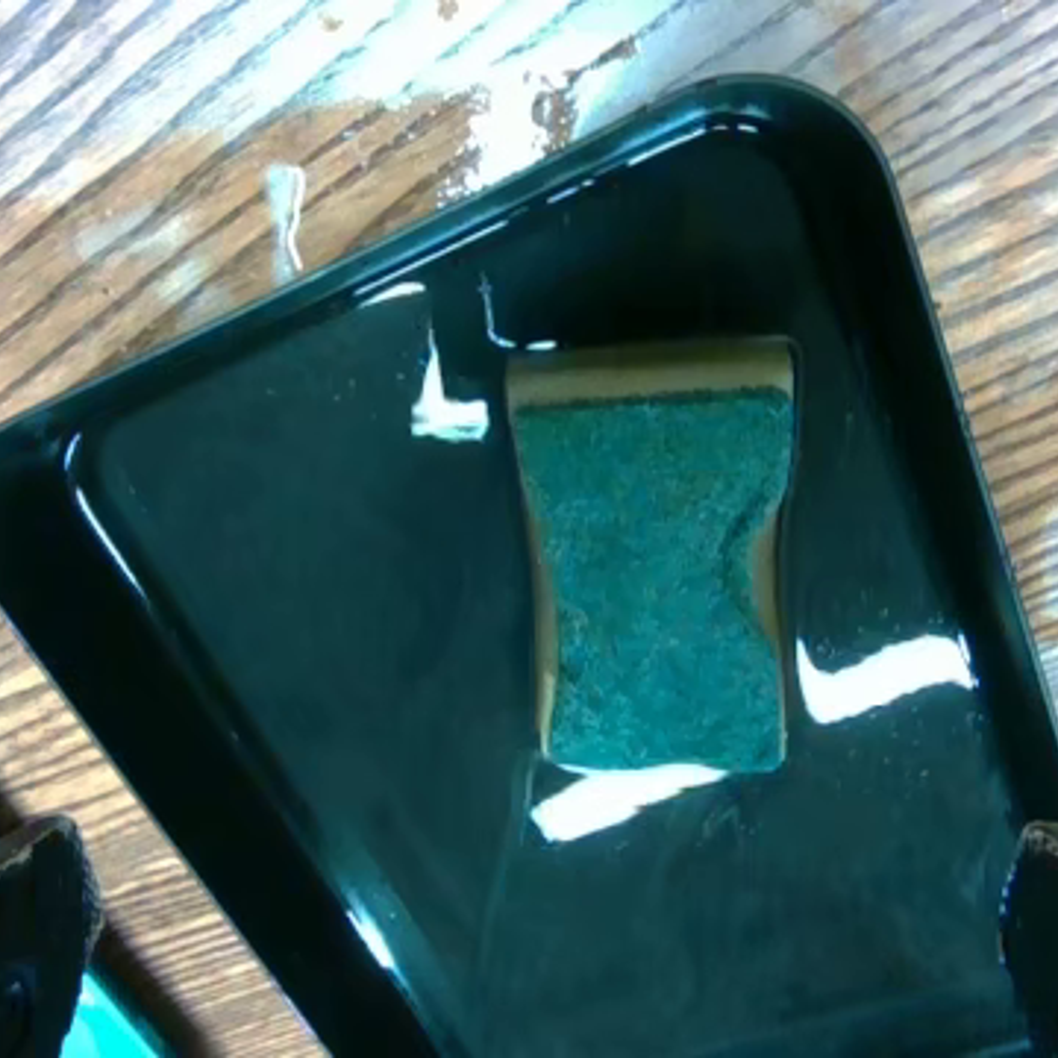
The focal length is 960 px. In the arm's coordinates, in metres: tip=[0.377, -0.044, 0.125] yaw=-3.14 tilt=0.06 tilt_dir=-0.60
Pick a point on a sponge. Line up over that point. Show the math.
Sponge: pixel (648, 574)
Going straight down, the gripper lands at: (570, 504)
Gap right in the picture ≈ 0.016 m
Gap up in the picture ≈ -0.015 m
Picture right, in the arm's axes = (cos(yaw), sin(yaw)) = (cos(-3.14), sin(-3.14)) = (-1.000, -0.002)
Picture up, in the arm's axes = (-sin(yaw), cos(yaw)) = (0.002, -1.000)
Move = gap right * picture right + gap up * picture up = 0.016 * (-1.000, -0.002) + (-0.015) * (0.002, -1.000) = (-0.016, 0.015) m
Goal = tip + move = (0.377, -0.044) + (-0.016, 0.015) = (0.361, -0.029) m
Length of the move = sqrt((-0.016)^2 + 0.015^2) = 0.022 m
Lined up before moving (within 0.02 m)? 0.022 >= 0.02, so no
